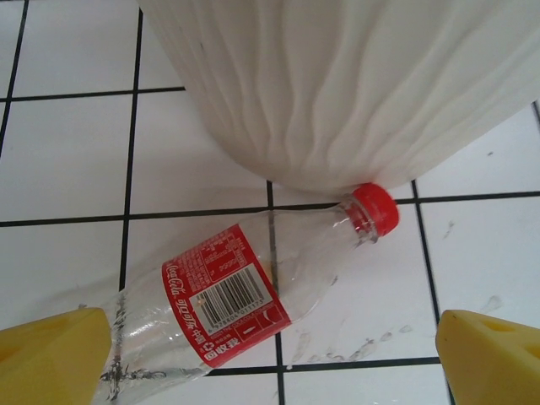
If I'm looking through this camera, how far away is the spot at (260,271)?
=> About 155 millimetres.
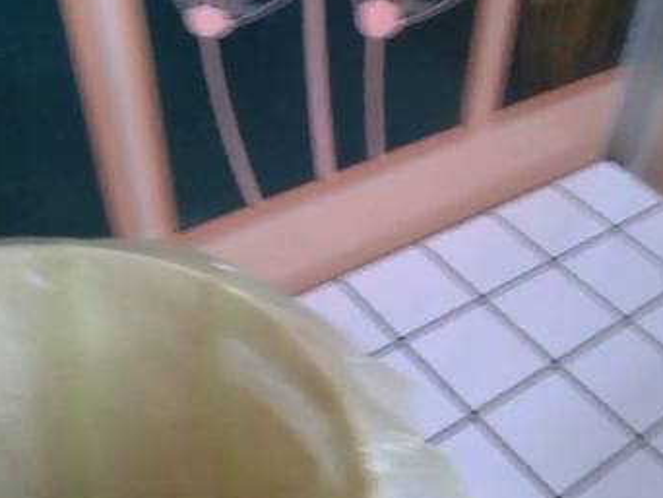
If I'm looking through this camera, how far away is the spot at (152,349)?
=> About 349 millimetres.
